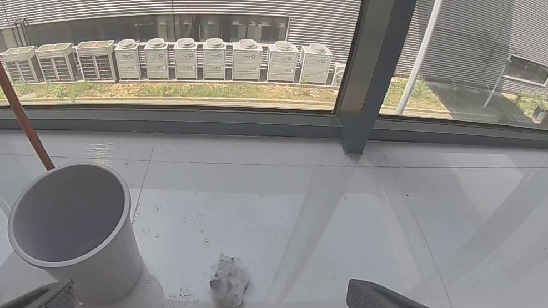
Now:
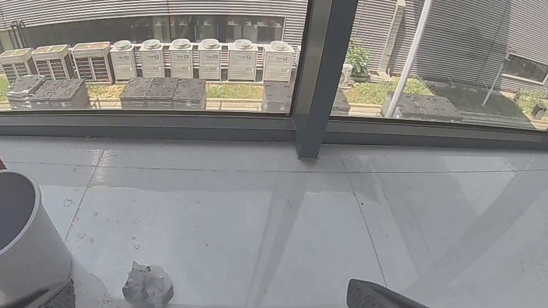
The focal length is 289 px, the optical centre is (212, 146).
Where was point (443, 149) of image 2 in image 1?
[466, 147]
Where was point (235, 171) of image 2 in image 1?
[285, 164]
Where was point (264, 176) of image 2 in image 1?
[313, 168]
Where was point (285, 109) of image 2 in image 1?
[326, 105]
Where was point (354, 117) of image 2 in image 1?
[389, 115]
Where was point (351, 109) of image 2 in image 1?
[387, 107]
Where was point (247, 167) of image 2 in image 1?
[296, 160]
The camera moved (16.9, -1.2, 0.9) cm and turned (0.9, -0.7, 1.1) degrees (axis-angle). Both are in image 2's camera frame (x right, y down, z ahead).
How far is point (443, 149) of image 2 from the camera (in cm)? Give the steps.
In image 1: (466, 147)
Lens distortion: too large to triangulate
Estimated depth ≈ 92.9 cm
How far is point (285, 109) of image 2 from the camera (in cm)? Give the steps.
In image 1: (326, 105)
Lens distortion: too large to triangulate
Estimated depth ≈ 97.5 cm
